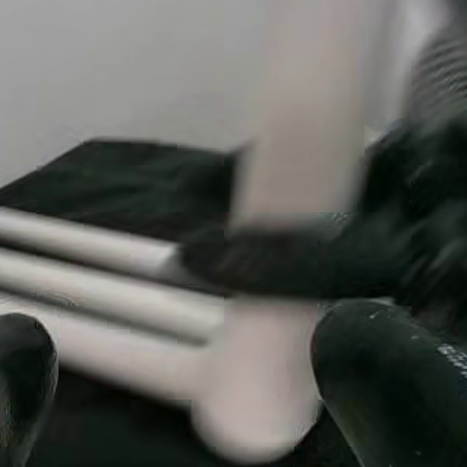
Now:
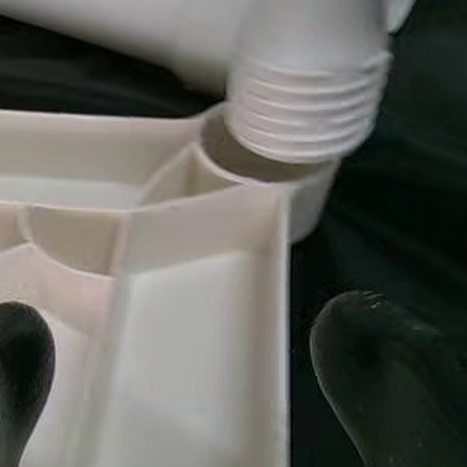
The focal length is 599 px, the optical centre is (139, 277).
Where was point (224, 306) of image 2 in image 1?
out of view
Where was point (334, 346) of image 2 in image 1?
on the gripper
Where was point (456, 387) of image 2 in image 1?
on the gripper
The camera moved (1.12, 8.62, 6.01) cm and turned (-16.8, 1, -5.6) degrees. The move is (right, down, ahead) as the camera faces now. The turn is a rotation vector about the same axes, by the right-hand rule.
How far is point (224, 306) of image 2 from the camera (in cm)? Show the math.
Same point in image 1: out of view, so can't triangulate
Estimated depth ≈ 17.6 cm
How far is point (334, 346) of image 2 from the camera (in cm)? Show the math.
Same point in image 1: it moves with the camera, so can't triangulate
Estimated depth ≈ 9.6 cm
